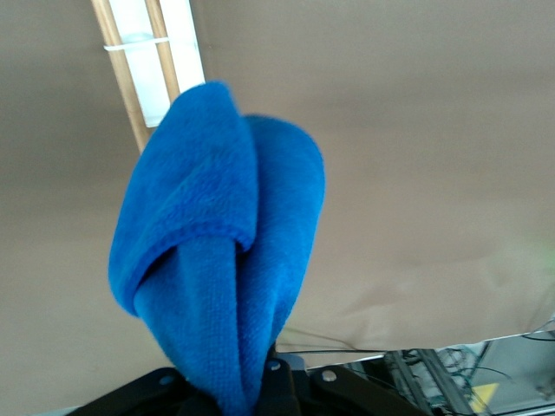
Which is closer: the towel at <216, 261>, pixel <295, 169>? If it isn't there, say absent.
The towel at <216, 261>
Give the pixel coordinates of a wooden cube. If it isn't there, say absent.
absent
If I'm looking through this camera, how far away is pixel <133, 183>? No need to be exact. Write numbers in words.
Six inches
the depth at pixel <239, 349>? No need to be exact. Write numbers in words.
Four inches
